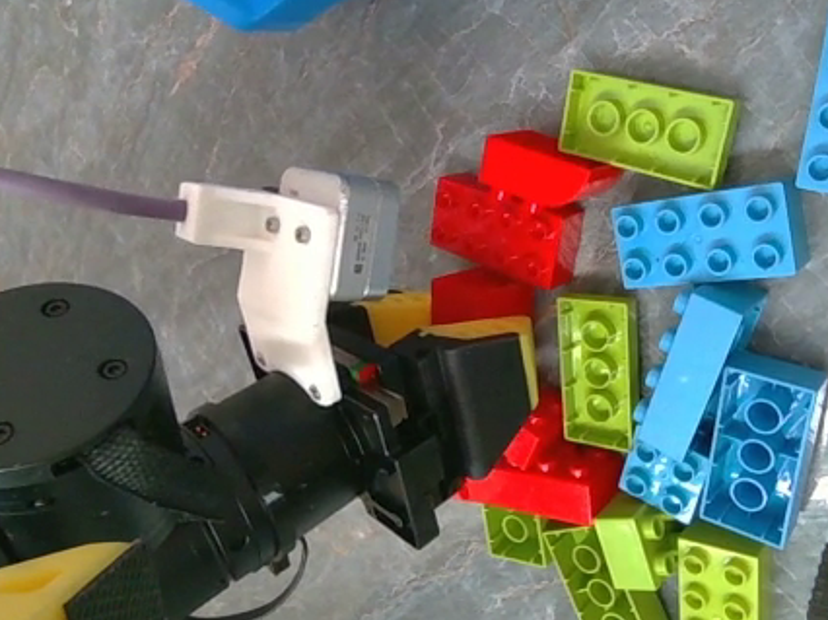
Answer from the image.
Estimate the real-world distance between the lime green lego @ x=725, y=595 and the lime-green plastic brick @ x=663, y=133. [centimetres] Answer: 18.0cm
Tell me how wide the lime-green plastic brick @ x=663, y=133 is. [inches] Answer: 1.2in
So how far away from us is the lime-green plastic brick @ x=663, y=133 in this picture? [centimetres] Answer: 27.4cm
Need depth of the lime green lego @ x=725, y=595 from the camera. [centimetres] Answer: 29.6cm
